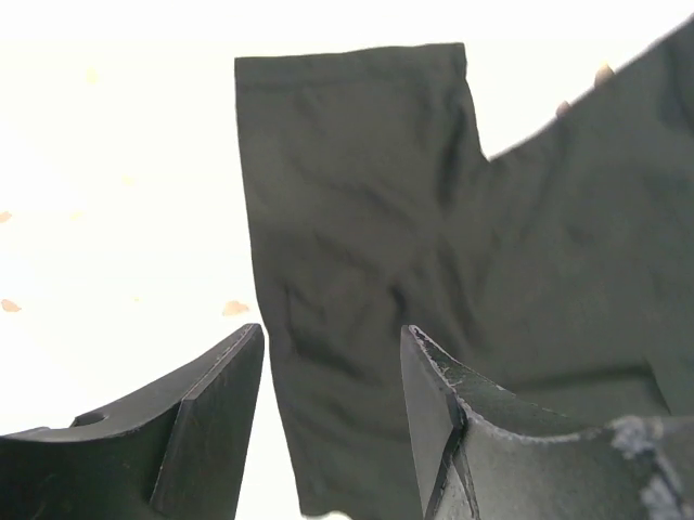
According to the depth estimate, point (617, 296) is 27.7 cm from the camera.
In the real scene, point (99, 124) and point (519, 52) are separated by 25.2 cm, point to point.
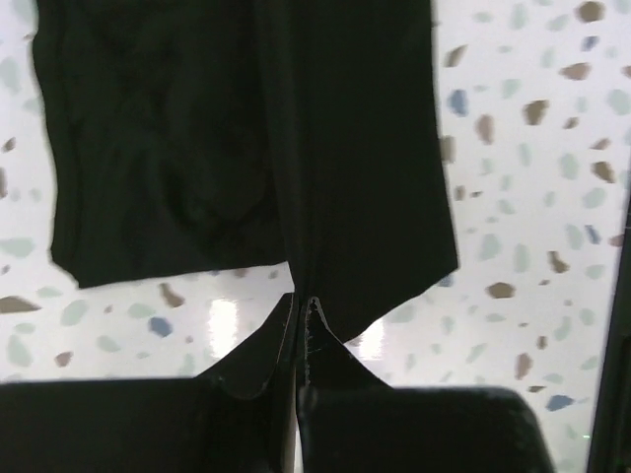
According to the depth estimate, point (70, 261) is 24.3 cm from the camera.
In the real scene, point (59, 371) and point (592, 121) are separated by 40.5 cm, point to point.
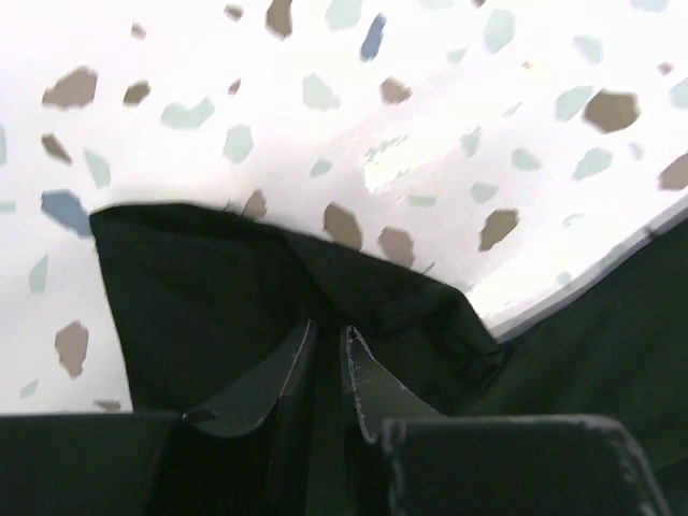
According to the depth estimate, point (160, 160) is 15.2 cm from the camera.
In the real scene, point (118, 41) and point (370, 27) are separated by 8.8 cm, point to point.
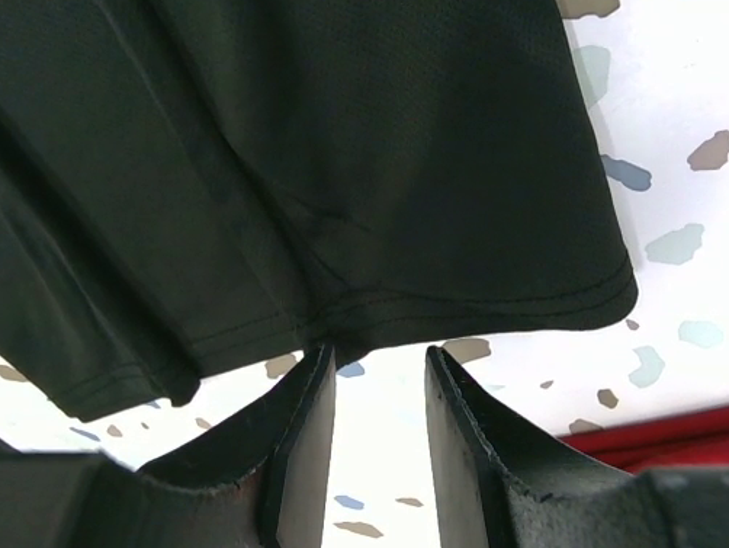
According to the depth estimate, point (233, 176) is 15.9 cm from the camera.
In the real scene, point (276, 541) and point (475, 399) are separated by 4.6 cm, point to point.
